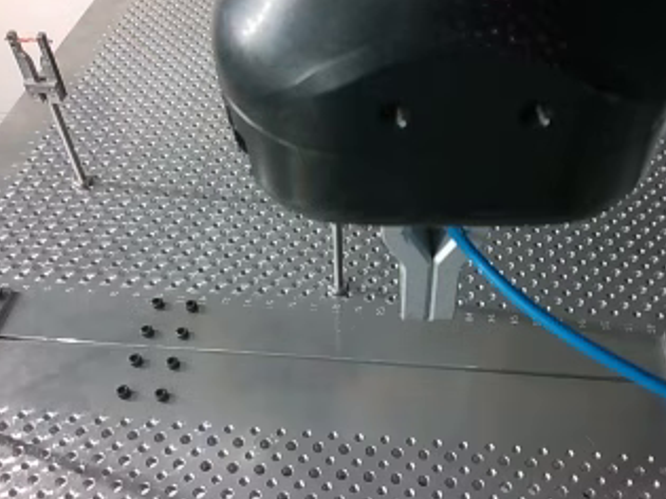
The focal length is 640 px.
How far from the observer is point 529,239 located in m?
0.632

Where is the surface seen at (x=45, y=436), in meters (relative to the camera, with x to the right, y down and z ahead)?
(-0.216, 0.141, 0.500)

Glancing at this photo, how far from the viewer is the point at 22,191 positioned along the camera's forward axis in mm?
694

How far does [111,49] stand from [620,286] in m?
0.707

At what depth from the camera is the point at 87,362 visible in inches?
21.42

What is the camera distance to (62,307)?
585 mm

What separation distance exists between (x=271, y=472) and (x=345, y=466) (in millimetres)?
54

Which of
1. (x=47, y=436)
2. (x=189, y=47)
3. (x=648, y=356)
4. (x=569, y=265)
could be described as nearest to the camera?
(x=47, y=436)

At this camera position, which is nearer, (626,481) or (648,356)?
(626,481)

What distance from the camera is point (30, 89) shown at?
0.611 meters

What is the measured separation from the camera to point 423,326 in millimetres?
559

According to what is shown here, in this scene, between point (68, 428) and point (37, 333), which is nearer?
point (68, 428)

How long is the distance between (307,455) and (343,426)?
0.117ft

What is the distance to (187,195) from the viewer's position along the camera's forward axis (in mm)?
687

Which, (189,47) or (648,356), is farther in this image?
(189,47)

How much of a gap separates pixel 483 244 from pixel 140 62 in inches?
20.52

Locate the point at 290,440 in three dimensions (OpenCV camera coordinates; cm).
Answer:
(-3.2, 14.6, 49.0)

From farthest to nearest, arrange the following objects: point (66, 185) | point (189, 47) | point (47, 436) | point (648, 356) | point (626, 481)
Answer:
point (189, 47) → point (66, 185) → point (648, 356) → point (47, 436) → point (626, 481)

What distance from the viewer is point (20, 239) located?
2.116ft

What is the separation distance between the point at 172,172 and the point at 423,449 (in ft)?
1.342

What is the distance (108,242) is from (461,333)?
0.350 m

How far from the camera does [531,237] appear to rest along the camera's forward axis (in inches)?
24.93

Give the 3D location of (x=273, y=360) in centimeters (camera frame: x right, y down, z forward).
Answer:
(-4.9, 9.3, 54.0)
